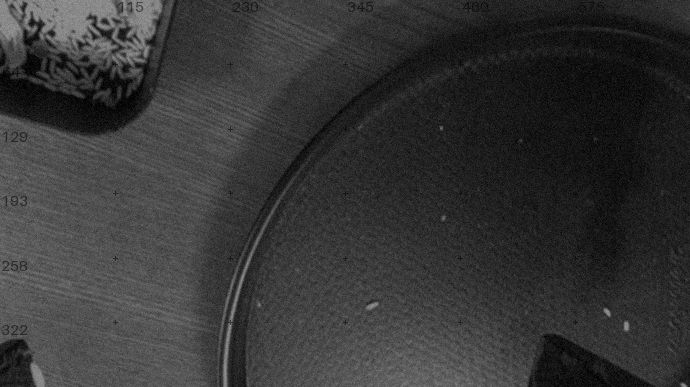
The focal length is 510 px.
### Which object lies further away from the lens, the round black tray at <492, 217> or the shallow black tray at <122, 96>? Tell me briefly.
Looks like the round black tray.

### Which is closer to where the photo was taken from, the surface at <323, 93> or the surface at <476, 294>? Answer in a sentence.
It looks like the surface at <323, 93> is nearer.

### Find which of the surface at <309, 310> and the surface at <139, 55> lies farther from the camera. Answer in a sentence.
The surface at <309, 310> is further away.

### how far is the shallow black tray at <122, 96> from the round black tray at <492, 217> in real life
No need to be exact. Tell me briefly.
20 cm

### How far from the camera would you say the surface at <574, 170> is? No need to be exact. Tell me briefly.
About 30 cm from the camera.

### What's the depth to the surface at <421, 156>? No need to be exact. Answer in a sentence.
It's about 27 cm away.

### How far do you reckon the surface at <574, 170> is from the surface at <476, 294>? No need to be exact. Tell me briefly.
Estimated: 9 cm.

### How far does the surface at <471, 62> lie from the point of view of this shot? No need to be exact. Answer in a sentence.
The surface at <471, 62> sits about 27 cm away.

